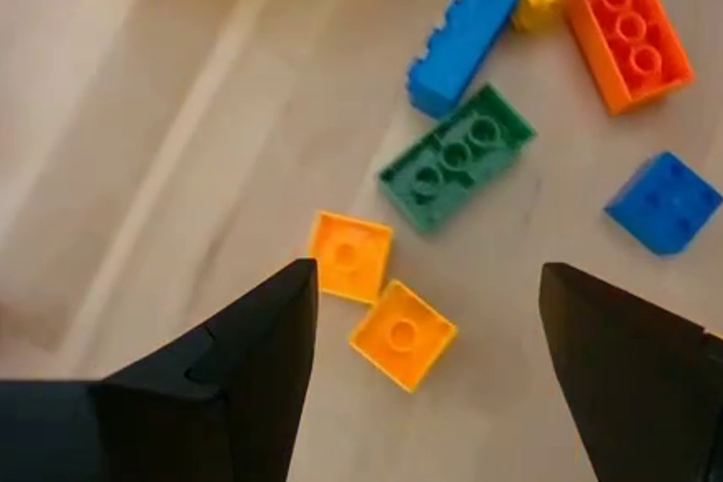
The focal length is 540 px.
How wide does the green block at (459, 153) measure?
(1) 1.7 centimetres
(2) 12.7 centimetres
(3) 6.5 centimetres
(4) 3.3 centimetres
(4)
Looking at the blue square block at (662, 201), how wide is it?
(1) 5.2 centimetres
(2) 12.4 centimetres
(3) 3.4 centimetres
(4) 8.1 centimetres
(3)
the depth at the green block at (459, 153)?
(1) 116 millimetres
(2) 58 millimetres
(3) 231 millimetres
(3)
